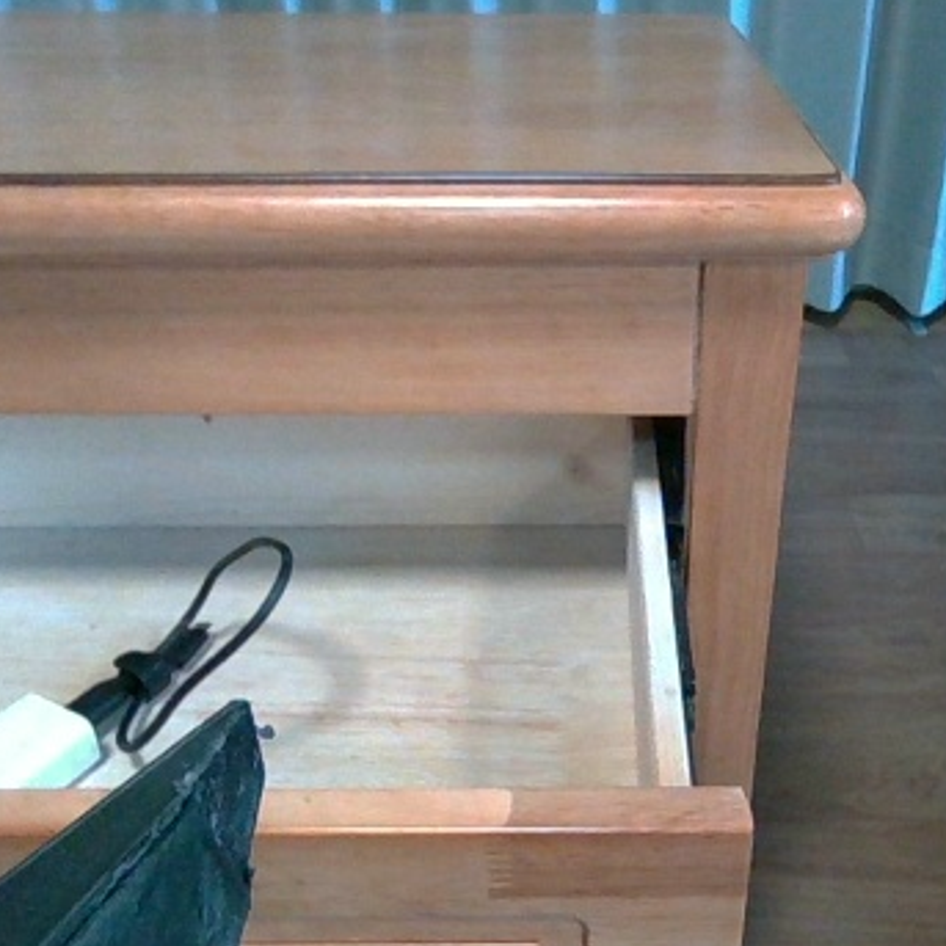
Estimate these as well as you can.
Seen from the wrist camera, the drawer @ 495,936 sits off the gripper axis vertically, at 15.9 centimeters down.
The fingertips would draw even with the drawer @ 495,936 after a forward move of 9.9 centimeters.
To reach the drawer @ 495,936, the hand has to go left.
